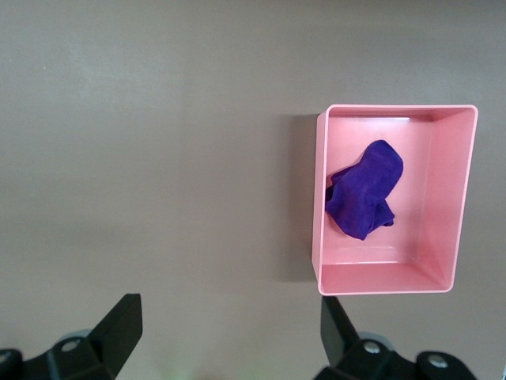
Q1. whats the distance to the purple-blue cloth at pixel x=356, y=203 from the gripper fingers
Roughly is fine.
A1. Approximately 17 in.

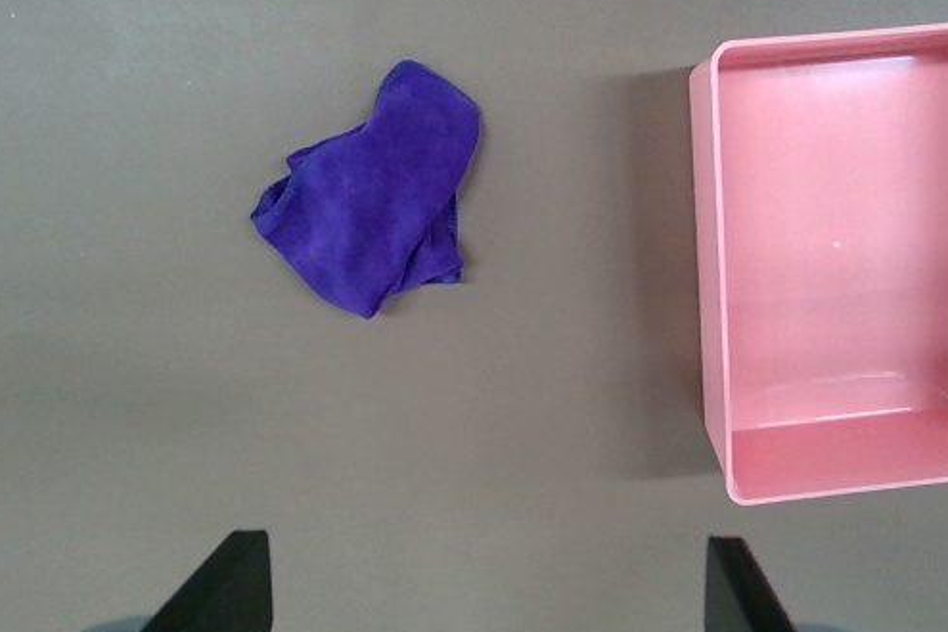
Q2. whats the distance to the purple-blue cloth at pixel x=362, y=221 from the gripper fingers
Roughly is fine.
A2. Approximately 16 in.

